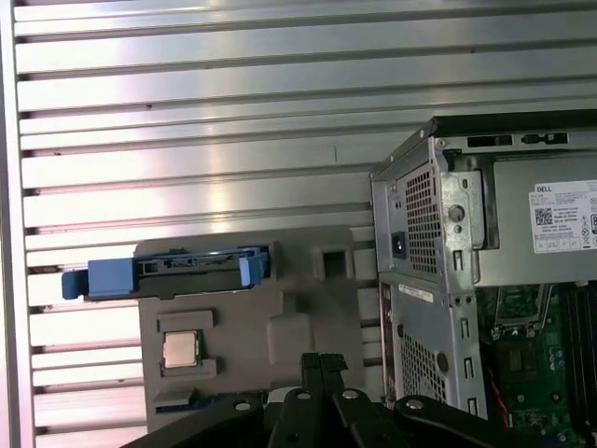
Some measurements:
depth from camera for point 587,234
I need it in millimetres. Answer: 224
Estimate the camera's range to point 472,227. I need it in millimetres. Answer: 211
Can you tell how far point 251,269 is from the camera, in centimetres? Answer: 21.4
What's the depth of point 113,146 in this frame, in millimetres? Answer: 382
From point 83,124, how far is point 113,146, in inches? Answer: 1.5
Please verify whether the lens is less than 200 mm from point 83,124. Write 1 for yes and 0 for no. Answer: 0
